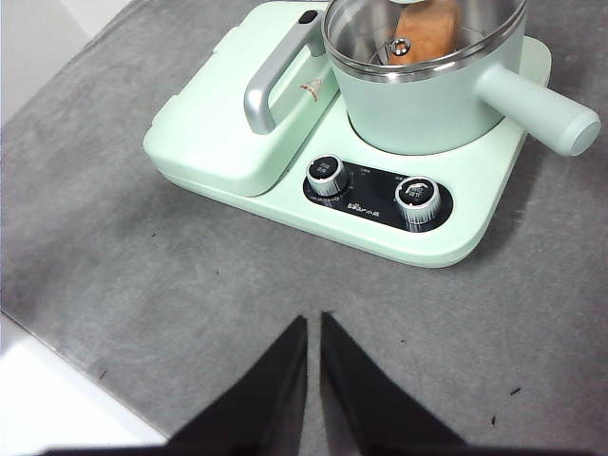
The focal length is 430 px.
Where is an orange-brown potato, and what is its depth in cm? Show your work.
Location: (429, 23)
Edge pixels: (395, 32), (458, 32)
Apparent size = 458 - 395 = 63 px
True size ≈ 4.9 cm
Distance from the camera = focal length · true size / apparent size = 430 · 4.9 / 63 = 33.4 cm
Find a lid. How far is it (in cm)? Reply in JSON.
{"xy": [378, 40], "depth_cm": 36.0}
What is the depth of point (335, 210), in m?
0.37
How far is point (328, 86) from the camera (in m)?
0.43
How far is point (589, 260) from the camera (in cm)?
33.4
